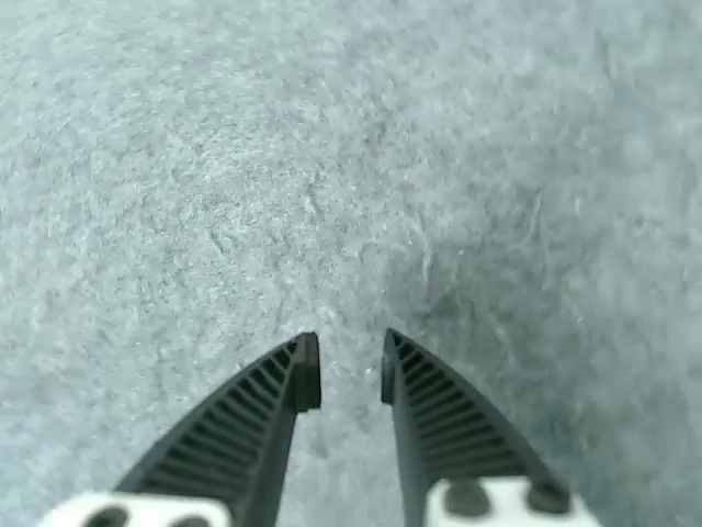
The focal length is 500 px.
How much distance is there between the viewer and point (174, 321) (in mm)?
216

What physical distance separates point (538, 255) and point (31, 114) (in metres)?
0.250

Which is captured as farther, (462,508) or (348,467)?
(348,467)

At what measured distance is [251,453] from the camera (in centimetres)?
9.1

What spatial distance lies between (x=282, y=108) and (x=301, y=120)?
0.011 m

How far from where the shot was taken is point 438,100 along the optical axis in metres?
0.221

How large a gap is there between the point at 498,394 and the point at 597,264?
2.51 inches

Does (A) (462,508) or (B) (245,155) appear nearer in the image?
(A) (462,508)

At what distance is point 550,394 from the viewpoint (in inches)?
7.38

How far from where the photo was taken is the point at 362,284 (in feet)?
0.675

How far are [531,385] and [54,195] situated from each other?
0.228 meters

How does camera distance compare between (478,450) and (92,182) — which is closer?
(478,450)

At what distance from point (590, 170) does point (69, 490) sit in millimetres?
247

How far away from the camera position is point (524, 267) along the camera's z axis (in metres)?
0.198

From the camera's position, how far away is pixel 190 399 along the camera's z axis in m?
0.206

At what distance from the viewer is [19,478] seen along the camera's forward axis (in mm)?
207

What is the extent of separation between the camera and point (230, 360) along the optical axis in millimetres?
208

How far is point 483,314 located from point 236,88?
0.154 meters

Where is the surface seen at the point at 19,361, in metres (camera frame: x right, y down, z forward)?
(-0.142, 0.045, 0.220)

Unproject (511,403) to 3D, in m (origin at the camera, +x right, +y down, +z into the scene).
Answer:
(0.064, 0.054, 0.188)

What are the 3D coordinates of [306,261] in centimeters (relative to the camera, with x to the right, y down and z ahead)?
(-1.5, 0.1, 21.2)
